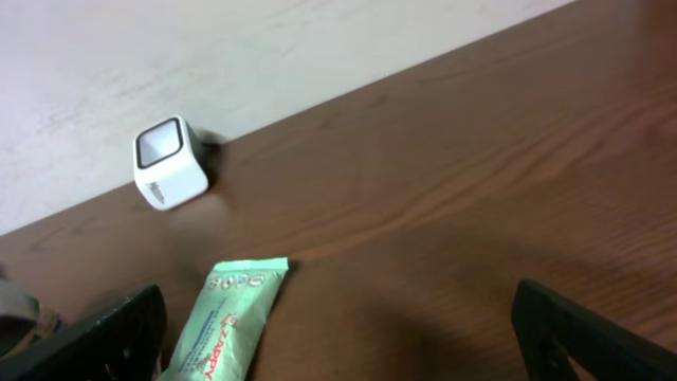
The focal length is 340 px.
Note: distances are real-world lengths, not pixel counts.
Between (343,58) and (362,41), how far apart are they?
0.130 feet

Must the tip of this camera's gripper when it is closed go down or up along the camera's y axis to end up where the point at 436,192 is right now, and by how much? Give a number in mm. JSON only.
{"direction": "up", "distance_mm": 32}

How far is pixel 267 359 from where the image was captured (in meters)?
0.253

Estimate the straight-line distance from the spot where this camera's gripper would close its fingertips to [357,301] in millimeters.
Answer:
177

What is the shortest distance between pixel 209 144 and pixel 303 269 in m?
0.394

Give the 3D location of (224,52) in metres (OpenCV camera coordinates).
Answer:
(-0.172, -0.213, 0.532)

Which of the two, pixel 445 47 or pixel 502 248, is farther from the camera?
pixel 445 47

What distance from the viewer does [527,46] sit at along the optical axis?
1.567 feet

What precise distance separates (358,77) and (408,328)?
446mm

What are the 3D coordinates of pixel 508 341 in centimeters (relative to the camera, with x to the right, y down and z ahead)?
(10.4, 9.1, 20.4)

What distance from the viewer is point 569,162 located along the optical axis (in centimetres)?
29.1

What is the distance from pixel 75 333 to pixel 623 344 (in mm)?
103

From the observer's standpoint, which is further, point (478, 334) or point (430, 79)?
point (430, 79)

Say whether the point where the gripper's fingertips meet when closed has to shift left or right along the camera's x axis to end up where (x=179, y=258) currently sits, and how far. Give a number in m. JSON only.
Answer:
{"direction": "left", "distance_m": 0.179}

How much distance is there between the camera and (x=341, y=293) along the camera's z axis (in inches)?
10.79

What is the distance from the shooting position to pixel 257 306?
268 millimetres

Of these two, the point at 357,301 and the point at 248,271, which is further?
the point at 248,271

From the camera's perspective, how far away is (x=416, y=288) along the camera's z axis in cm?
25.4

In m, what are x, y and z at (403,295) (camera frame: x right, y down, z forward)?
(0.050, 0.079, 0.252)

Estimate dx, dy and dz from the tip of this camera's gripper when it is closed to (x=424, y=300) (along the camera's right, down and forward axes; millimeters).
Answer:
(64, 44, 149)

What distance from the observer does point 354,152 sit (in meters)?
0.426

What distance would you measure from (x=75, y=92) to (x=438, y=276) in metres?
0.608

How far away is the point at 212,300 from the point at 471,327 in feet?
0.655

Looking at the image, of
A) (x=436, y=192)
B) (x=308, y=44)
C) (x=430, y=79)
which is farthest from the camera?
(x=308, y=44)

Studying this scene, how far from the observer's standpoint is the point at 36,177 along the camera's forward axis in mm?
613

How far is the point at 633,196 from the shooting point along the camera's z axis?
24.6 centimetres

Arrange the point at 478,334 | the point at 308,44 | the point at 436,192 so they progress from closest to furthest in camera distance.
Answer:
1. the point at 478,334
2. the point at 436,192
3. the point at 308,44
